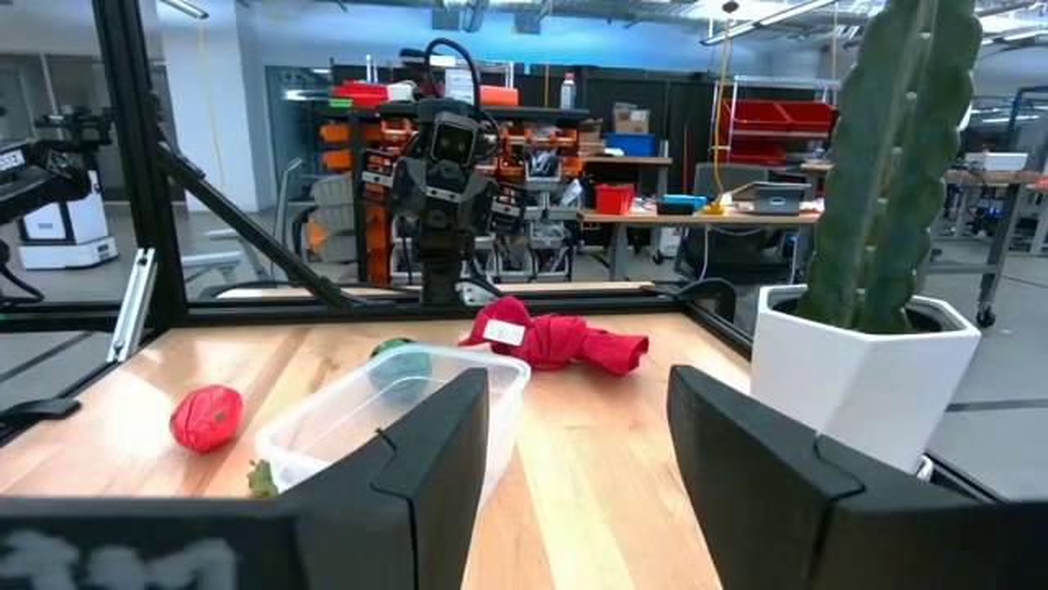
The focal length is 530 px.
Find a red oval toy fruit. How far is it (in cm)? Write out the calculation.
Pixel: (205, 418)
Opposite edges: (180, 444), (235, 390)
Apparent span = sqrt((235 - 180)**2 + (444 - 390)**2) = 77 px
True span ~ 5.8 cm
Depth = focal length * true span / apparent span = 530 * 5.8 / 77 = 39.9 cm
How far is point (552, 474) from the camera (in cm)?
41.2
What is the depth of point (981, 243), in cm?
462.1
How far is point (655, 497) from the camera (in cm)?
38.6
